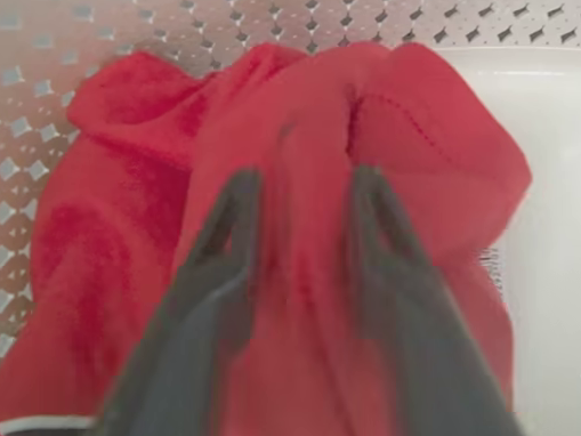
distance camera to the surface at <540, 390> (millimeters): 248
distance camera to the surface at <282, 29> (millimeters): 191
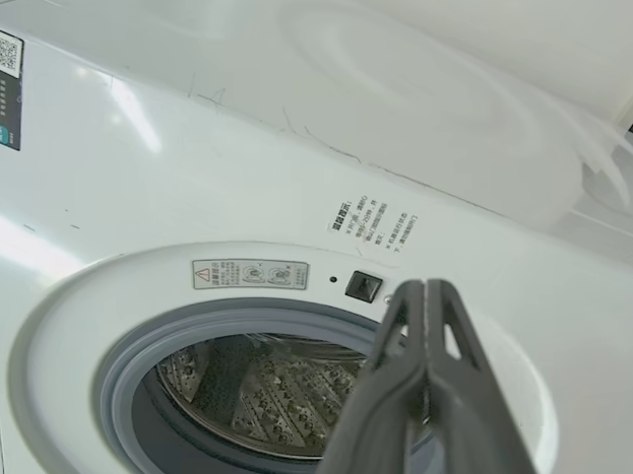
distance camera to the surface at <527, 108> (millimeters): 598
distance camera to the surface at <510, 314> (millimeters): 338
